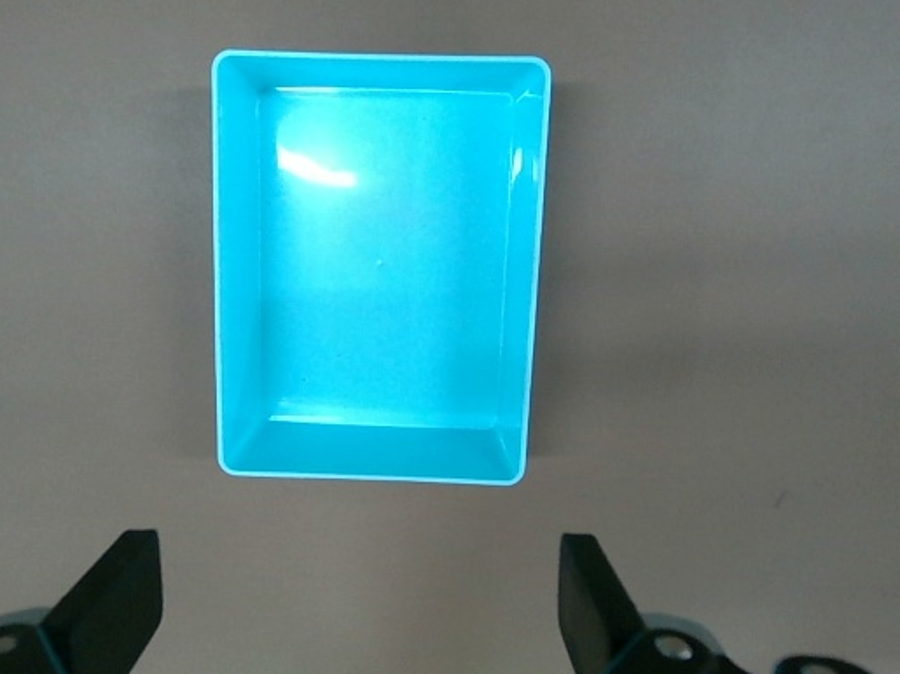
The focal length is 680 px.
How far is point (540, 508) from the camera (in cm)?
64.6
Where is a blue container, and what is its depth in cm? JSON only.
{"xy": [380, 178], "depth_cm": 59.2}
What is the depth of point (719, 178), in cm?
58.8
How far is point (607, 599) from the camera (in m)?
0.119
